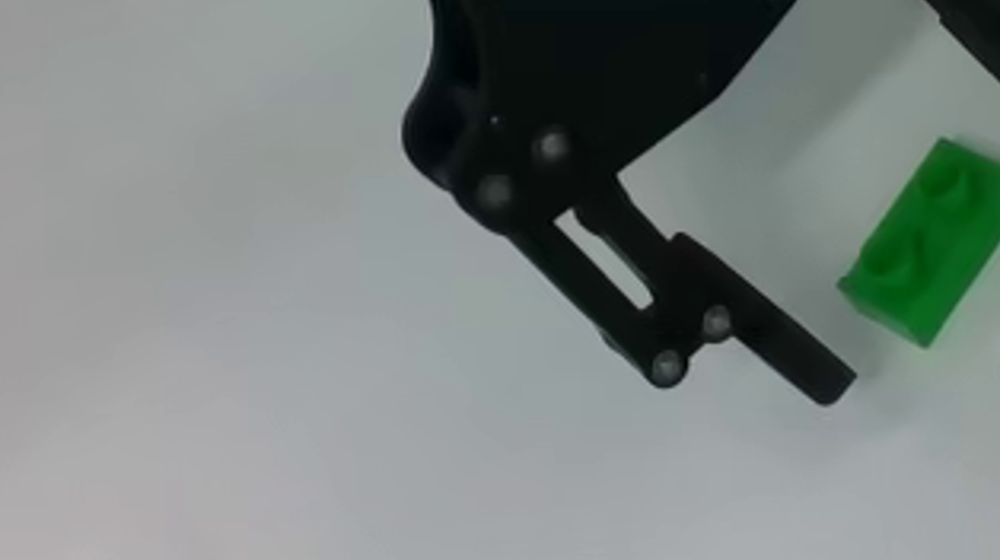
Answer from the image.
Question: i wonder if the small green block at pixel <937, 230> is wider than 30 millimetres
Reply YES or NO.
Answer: NO

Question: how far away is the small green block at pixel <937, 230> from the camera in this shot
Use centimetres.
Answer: 31.1 centimetres

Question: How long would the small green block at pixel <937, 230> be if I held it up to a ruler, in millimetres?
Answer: 32 millimetres

